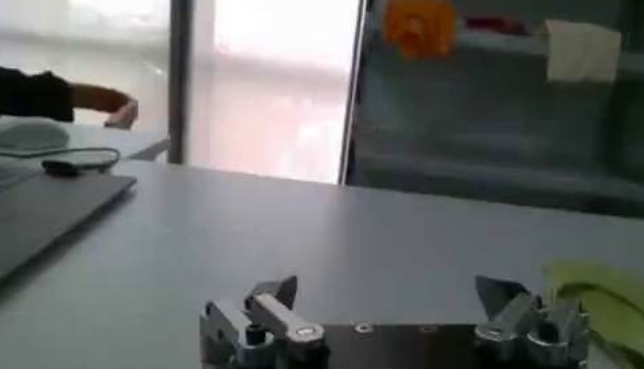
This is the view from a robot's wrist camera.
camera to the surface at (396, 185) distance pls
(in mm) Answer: Looks like 1563 mm.
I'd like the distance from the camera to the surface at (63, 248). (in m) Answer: Maybe 0.402 m.
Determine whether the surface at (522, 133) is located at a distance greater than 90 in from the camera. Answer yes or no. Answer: No.
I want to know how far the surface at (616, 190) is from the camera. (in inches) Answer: It's roughly 47.2 in from the lens.
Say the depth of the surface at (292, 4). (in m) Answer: The depth is 1.671 m.
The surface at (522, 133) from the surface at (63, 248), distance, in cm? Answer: Roughly 148.4 cm.
